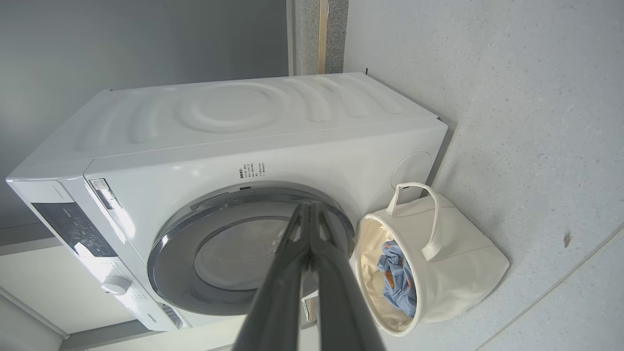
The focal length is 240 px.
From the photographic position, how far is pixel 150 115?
52.5cm

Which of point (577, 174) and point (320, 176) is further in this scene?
point (320, 176)

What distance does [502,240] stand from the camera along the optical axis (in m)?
0.420

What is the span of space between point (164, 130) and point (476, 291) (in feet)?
2.142

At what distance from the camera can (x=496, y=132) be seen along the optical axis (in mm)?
409

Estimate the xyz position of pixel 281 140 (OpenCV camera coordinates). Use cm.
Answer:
(-5.2, -6.3, 44.7)

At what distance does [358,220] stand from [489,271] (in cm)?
26.8

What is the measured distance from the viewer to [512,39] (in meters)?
0.360

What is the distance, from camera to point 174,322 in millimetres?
658

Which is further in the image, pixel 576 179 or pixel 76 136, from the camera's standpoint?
pixel 76 136

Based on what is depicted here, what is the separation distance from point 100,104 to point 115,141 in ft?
0.727

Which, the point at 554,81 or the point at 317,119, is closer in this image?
the point at 554,81

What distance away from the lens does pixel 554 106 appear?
0.321m

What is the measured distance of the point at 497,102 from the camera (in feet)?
1.308

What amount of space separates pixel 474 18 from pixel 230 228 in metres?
0.602

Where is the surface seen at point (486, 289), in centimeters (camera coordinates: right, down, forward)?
(31.2, 20.4, 41.4)

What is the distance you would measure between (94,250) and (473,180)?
0.747 m

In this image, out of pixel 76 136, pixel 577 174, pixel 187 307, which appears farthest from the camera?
pixel 187 307

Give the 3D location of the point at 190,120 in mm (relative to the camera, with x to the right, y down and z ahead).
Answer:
(-243, -110, 490)

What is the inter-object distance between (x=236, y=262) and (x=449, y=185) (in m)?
0.528

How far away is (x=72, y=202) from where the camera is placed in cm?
37.8

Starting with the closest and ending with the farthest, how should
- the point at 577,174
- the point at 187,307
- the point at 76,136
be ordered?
the point at 577,174 → the point at 76,136 → the point at 187,307

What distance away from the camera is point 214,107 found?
525 millimetres
